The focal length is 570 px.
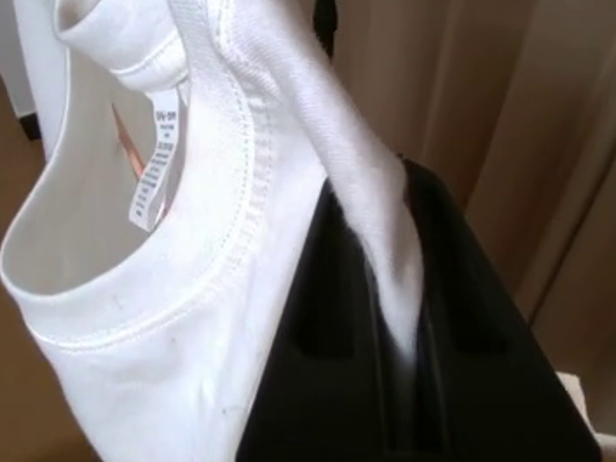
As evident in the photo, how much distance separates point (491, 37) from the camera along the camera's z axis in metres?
0.98

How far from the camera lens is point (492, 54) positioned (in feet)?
3.28

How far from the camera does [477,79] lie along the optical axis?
1.07m

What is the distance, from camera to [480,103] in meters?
1.09

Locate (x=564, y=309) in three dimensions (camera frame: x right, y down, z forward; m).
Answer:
(0.522, 0.159, 1.118)

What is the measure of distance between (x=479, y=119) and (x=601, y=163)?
1.030 ft

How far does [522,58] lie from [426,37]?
27.6cm

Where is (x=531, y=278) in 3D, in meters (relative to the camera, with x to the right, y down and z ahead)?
(0.462, 0.097, 1.139)

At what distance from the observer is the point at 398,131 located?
140.2 centimetres

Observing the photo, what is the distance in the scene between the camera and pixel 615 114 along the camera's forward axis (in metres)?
0.79

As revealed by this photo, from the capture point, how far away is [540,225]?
1.08 meters

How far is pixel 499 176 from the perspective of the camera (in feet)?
3.69

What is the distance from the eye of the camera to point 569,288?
3.500 feet

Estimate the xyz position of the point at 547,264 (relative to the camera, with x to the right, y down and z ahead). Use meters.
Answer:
(0.468, 0.065, 1.075)
